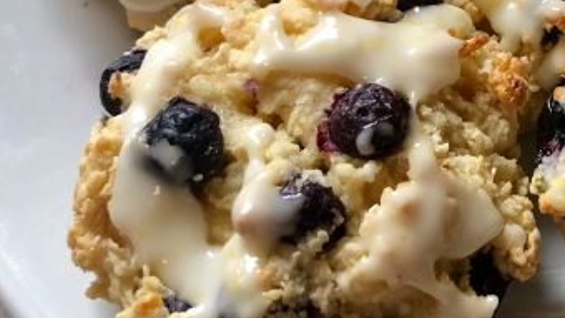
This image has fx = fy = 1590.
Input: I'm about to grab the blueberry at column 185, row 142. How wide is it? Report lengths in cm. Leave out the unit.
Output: 1.3
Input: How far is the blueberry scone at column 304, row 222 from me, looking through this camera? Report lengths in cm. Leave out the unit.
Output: 22.2
